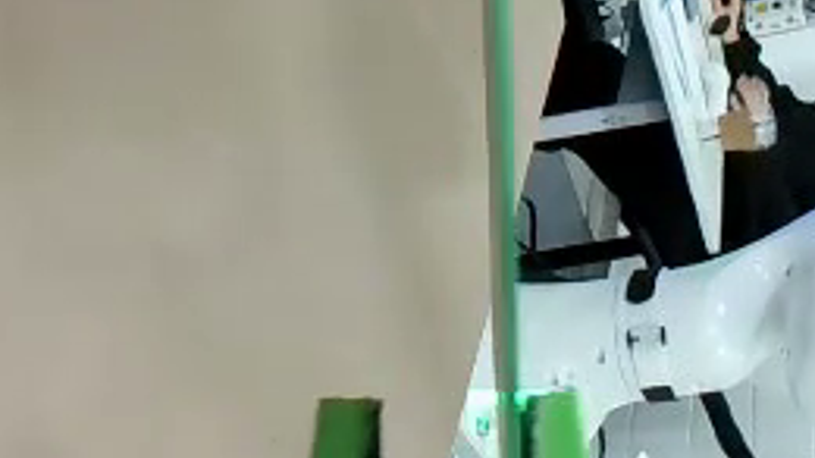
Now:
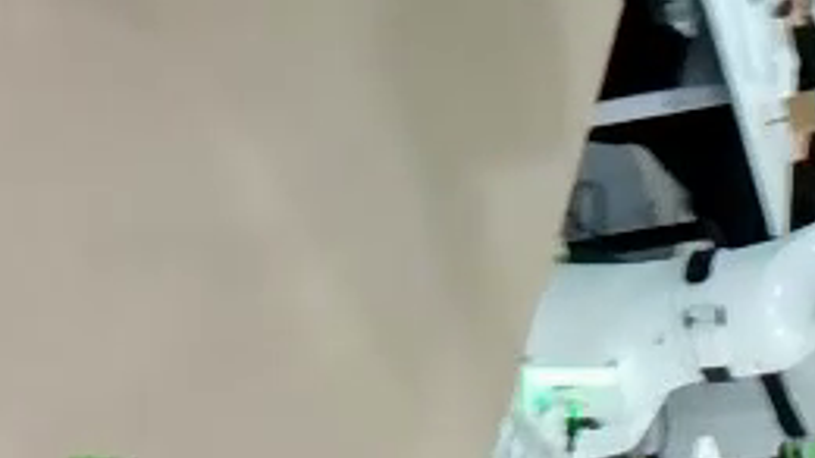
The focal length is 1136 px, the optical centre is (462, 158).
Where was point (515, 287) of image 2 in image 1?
[461, 311]
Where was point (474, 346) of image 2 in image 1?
[421, 372]
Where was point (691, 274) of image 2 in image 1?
[632, 293]
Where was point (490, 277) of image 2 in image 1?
[436, 302]
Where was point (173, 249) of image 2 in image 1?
[124, 279]
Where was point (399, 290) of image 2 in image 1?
[347, 316]
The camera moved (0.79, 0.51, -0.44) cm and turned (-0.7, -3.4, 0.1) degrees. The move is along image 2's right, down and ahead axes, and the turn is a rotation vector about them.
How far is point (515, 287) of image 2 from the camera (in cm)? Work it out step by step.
Match in image 1: (461, 311)
Lens distortion: small
Corrected for the turn = (461, 311) rotated by (0.7, 3.4, -0.1) degrees = (529, 297)
Parallax in x = 529 − 515 = 14 px
Pixels from centre = 529 − 462 = 67 px
Depth = (focal length × move right − pixels from centre × move ahead) / parallax = (1136 × 0.79 − 67 × (-0.44)) / 14 = (897.44 − (-29.48)) / 14 = 926.92 / 14 = 66.2 cm
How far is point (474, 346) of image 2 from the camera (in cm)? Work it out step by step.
Match in image 1: (421, 372)
Lens distortion: small
Corrected for the turn = (421, 372) rotated by (0.7, 3.4, -0.1) degrees = (489, 358)
Parallax in x = 489 − 474 = 15 px
Pixels from centre = 489 − 462 = 27 px
Depth = (focal length × move right − pixels from centre × move ahead) / parallax = (1136 × 0.79 − 27 × (-0.44)) / 15 = (897.44 − (-11.88)) / 15 = 909.32 / 15 = 60.6 cm
